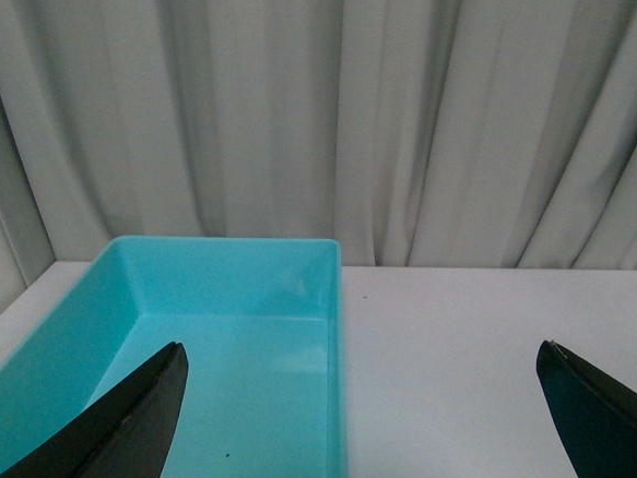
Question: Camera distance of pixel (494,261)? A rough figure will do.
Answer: 59 cm

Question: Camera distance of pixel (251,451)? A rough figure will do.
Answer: 35 cm

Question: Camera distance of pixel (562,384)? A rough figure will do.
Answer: 9 cm

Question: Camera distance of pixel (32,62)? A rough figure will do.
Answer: 45 cm

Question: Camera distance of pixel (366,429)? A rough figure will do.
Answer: 38 cm

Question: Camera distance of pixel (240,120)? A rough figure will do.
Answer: 48 cm

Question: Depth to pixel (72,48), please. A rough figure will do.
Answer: 46 cm

